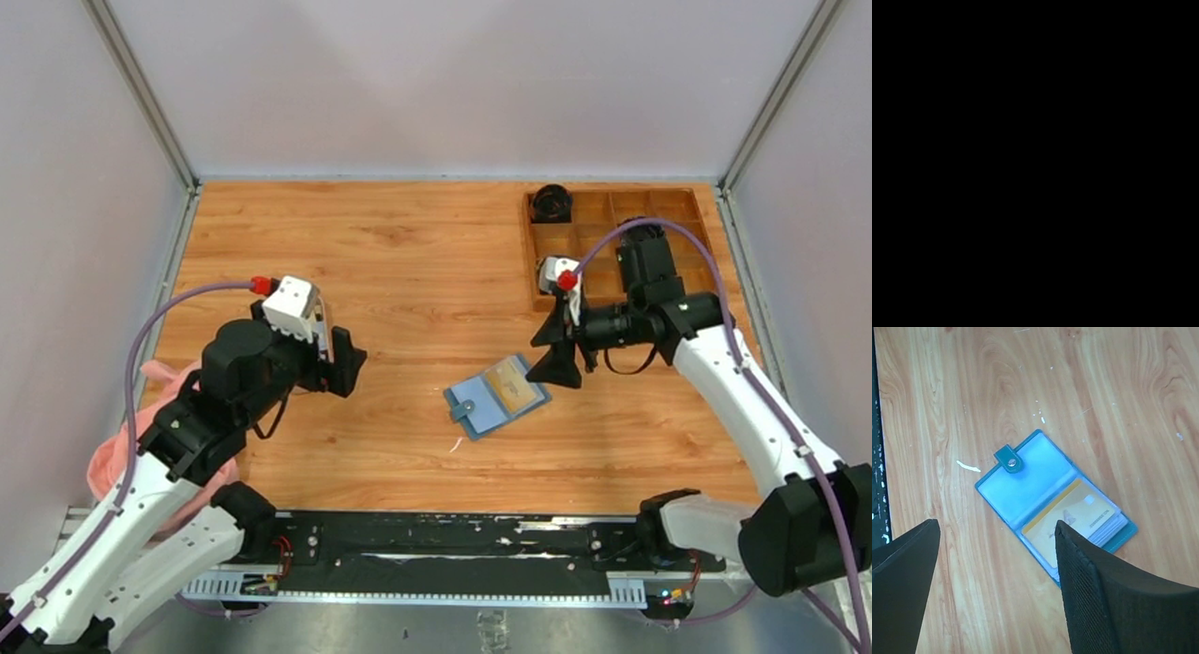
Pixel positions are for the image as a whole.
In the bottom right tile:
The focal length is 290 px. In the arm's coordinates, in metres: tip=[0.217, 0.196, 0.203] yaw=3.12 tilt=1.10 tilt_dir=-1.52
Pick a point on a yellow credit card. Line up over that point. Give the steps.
Yellow credit card: pixel (1069, 514)
Spot straight below the gripper: (1024, 543)
Error right in the picture: about 0.048 m
Error up in the picture: about 0.029 m
Picture right, in the arm's axes = (cos(yaw), sin(yaw)) = (cos(3.12), sin(3.12)) = (-1.000, 0.022)
Picture up, in the arm's axes = (-sin(yaw), cos(yaw)) = (-0.022, -1.000)
Move = error right * picture right + error up * picture up = 0.048 * (-1.000, 0.022) + 0.029 * (-0.022, -1.000) = (-0.049, -0.028) m
New position = tip + move = (0.217, 0.196) + (-0.049, -0.028) = (0.168, 0.168) m
Distance to move = sqrt((-0.049)^2 + (-0.028)^2) = 0.056 m
Lined up before the move (within 0.02 m)? 0.056 >= 0.02, so no
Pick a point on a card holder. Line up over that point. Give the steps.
Card holder: pixel (1039, 473)
Spot straight below the gripper: (1024, 543)
Error right in the picture: about 0.018 m
Error up in the picture: about 0.077 m
Picture right, in the arm's axes = (cos(yaw), sin(yaw)) = (cos(3.12), sin(3.12)) = (-1.000, 0.022)
Picture up, in the arm's axes = (-sin(yaw), cos(yaw)) = (-0.022, -1.000)
Move = error right * picture right + error up * picture up = 0.018 * (-1.000, 0.022) + 0.077 * (-0.022, -1.000) = (-0.020, -0.077) m
New position = tip + move = (0.217, 0.196) + (-0.020, -0.077) = (0.197, 0.119) m
Distance to move = sqrt((-0.020)^2 + (-0.077)^2) = 0.080 m
Lined up before the move (within 0.02 m)? 0.080 >= 0.02, so no
